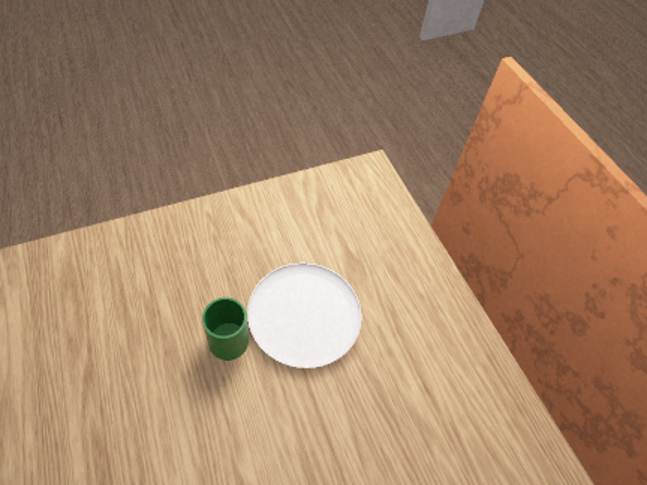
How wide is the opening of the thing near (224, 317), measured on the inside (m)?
0.057 m
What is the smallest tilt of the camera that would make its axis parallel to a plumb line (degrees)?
33°
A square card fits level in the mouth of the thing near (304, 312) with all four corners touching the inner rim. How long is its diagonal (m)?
0.180 m
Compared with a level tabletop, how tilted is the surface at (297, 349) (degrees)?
0°
